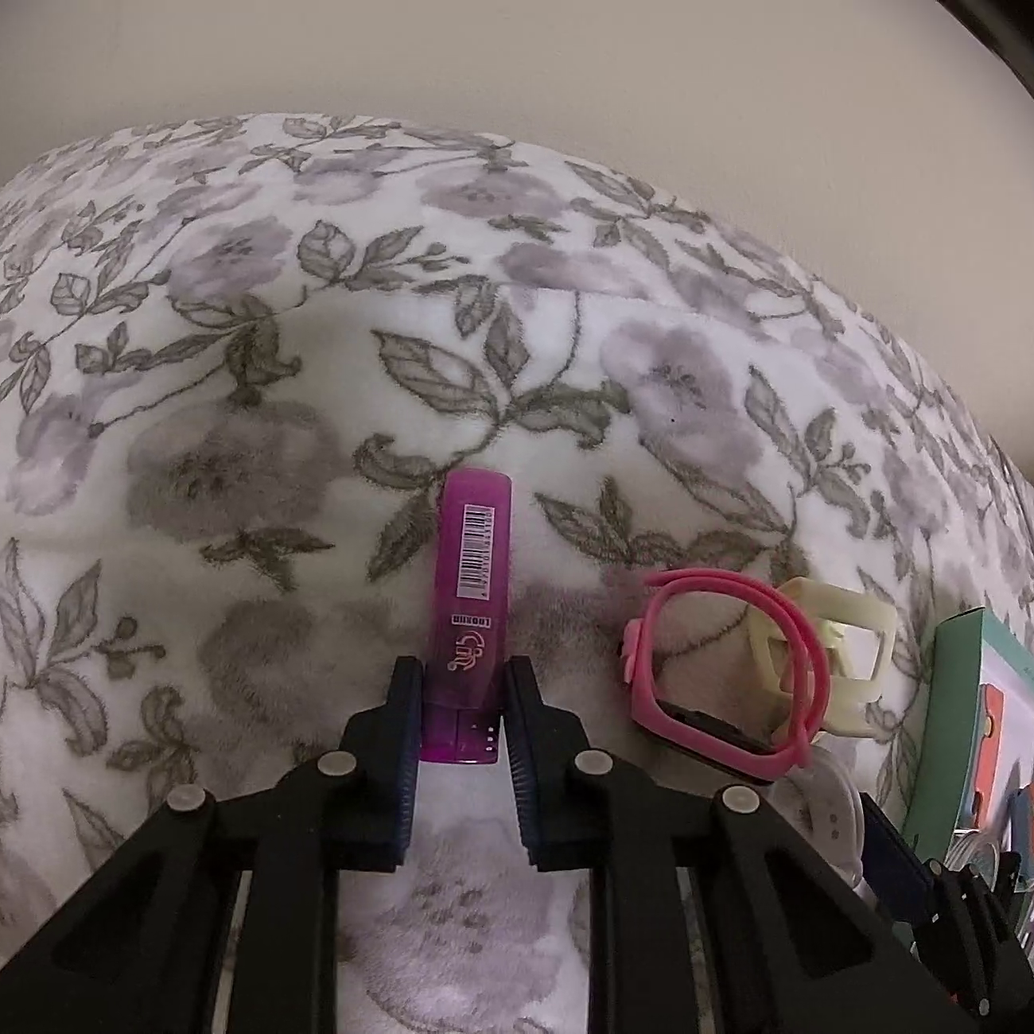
(1) What's the distance between the floral blanket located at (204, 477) and the purple tube located at (470, 588), in inches? Just the number.
Solution: 3.6
(2) Width across the purple tube, please. (Unit: inches) Just the number.
Solution: 0.7
(3) Estimate how far from the lens the floral blanket is. (Unit: inches) Just the number.
Solution: 5.6
